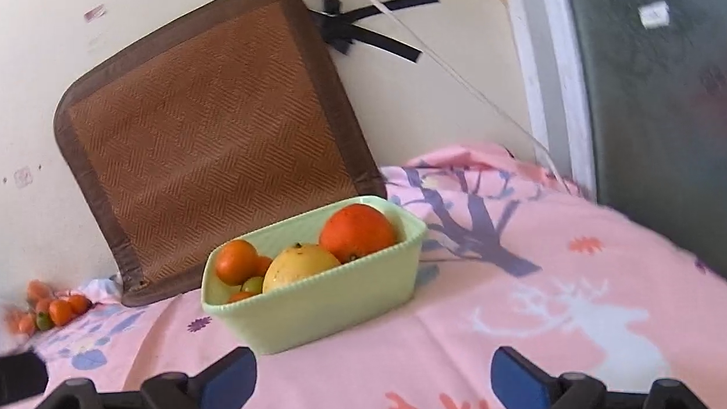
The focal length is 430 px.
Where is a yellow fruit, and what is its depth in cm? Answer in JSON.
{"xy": [299, 262], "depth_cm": 29.8}
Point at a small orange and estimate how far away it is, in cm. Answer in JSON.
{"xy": [60, 312], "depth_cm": 48.0}
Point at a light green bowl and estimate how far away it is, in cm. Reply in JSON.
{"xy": [318, 306], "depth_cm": 28.9}
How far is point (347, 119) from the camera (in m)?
0.53
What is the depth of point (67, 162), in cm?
48.5
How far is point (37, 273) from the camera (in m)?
0.54
